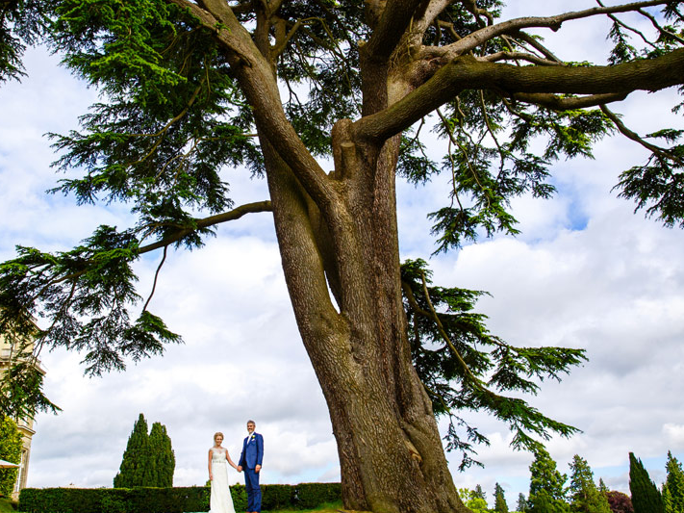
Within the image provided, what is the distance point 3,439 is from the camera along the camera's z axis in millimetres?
26165

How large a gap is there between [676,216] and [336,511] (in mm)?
6419

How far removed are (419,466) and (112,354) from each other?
5080 millimetres

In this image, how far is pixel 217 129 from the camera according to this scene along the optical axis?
822 cm

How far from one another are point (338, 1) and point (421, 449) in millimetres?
8166

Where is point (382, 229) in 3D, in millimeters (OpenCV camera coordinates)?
(539, -375, 8316)

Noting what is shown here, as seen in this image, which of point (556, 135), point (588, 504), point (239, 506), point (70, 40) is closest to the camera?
point (70, 40)

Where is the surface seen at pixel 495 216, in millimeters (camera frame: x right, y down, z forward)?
(2347, -633, 9530)

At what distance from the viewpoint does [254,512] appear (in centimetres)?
851

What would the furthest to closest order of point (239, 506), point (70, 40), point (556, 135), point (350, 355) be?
1. point (239, 506)
2. point (556, 135)
3. point (70, 40)
4. point (350, 355)

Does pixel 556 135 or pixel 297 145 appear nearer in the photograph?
pixel 297 145

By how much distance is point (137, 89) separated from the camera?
6.90 metres

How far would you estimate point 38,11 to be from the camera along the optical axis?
8450mm

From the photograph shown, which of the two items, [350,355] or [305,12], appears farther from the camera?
[305,12]

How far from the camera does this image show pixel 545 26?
9.68 m

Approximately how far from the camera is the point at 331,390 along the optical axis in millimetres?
7466

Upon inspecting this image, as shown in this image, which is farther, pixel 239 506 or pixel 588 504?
pixel 588 504

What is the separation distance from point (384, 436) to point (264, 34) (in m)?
6.80

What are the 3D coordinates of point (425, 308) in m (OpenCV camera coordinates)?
(1.30, 0.81, 9.71)

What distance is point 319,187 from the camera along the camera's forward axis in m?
8.09

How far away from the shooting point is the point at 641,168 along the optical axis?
915 centimetres

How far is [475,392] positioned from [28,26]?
8637 millimetres

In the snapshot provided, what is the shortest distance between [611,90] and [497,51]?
5430mm
